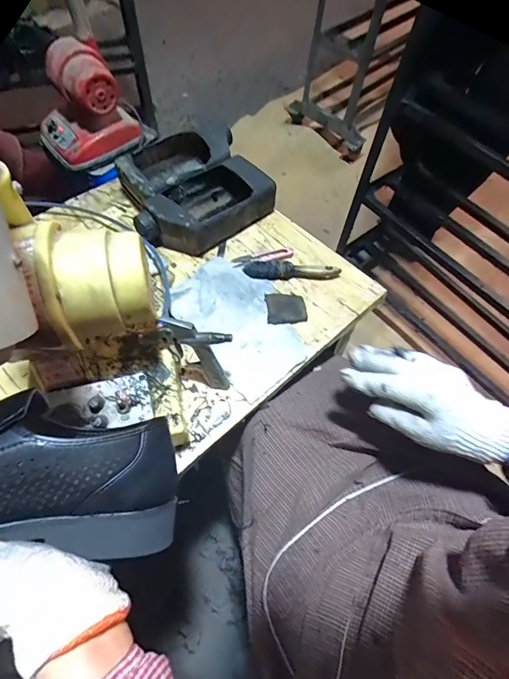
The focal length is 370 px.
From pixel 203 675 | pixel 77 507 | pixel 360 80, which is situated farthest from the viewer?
pixel 360 80

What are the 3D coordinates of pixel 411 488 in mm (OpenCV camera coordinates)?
(185, 177, 434)

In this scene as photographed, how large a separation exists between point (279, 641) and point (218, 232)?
530mm

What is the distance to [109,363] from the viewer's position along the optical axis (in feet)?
1.446

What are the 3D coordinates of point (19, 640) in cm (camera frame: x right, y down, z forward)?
(-13.5, 17.3, 21.1)

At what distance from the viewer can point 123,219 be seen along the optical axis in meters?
0.645

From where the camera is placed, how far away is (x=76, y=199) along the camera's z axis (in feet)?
2.158

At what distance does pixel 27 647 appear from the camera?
211 millimetres

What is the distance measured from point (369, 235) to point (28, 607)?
1.206 m

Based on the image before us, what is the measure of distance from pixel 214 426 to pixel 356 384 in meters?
0.184

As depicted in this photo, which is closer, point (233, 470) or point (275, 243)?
point (233, 470)

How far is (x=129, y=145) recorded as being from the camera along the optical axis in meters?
0.957

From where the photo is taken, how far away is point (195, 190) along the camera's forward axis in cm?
66.0

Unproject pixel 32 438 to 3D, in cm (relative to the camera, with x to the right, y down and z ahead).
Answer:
(-14.7, 6.6, 24.3)

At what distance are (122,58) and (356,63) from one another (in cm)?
100.6

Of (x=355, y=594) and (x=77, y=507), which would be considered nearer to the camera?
(x=77, y=507)

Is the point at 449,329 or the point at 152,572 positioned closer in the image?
the point at 152,572

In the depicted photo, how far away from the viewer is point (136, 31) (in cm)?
109.4

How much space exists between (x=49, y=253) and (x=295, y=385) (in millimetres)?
351

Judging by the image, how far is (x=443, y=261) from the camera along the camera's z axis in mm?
906

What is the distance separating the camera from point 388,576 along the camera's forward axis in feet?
1.060

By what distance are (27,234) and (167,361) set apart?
0.640 ft

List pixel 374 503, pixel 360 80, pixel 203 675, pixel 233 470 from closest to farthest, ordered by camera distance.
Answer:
pixel 374 503 → pixel 233 470 → pixel 203 675 → pixel 360 80
